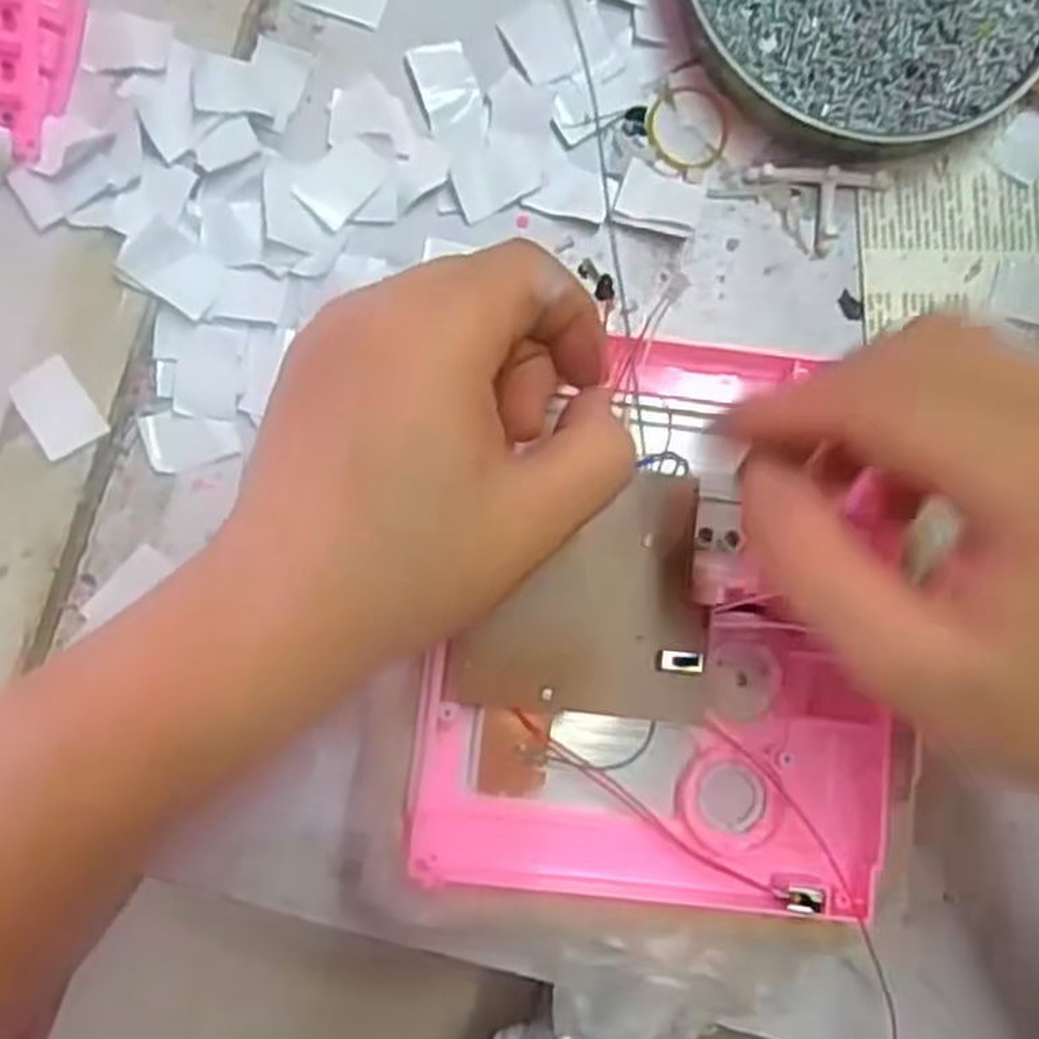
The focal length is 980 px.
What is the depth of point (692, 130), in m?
0.34
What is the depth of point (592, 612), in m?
0.28
